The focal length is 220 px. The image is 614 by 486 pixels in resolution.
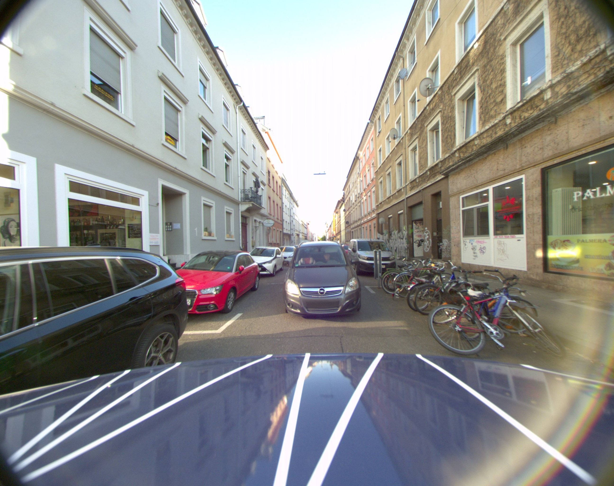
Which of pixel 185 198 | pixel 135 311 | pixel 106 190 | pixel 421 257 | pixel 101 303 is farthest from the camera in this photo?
pixel 421 257

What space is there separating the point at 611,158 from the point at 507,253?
10.4ft

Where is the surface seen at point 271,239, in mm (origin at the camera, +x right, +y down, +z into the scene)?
(-4434, -663, 25690)

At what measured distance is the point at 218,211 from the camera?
1257cm

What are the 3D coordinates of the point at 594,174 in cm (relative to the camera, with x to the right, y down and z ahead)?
(733, -181, 553)

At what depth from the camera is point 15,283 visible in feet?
5.02

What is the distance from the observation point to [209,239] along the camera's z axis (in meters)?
11.4

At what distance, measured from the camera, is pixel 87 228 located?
7.56 metres

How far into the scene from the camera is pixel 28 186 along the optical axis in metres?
4.36

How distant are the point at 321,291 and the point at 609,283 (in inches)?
234

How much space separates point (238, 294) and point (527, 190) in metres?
8.53

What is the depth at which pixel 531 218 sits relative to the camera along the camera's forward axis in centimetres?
598

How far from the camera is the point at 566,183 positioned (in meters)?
5.62

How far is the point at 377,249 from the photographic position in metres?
11.9

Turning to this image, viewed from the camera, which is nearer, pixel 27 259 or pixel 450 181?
pixel 27 259

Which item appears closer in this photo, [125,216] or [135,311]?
[135,311]

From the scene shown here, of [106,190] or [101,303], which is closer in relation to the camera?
[101,303]

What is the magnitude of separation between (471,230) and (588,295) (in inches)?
163

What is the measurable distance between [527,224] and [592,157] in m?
1.95

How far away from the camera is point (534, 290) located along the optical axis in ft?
19.7

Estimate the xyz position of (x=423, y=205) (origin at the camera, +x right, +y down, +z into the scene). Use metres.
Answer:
(6.62, -2.26, 12.32)

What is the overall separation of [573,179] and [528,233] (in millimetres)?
1904

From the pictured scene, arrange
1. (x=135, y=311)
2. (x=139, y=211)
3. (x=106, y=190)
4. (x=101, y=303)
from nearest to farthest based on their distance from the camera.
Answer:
(x=101, y=303) < (x=135, y=311) < (x=106, y=190) < (x=139, y=211)
